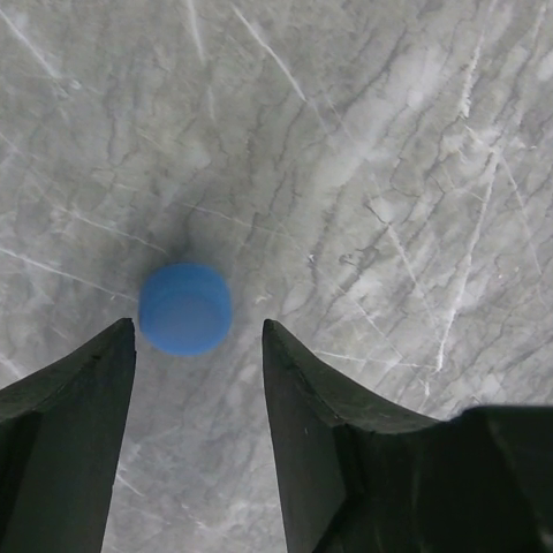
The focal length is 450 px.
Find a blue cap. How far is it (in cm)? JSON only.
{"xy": [184, 298], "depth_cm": 14.7}
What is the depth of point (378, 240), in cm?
15.6
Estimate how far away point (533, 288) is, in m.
0.17
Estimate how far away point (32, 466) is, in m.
0.07
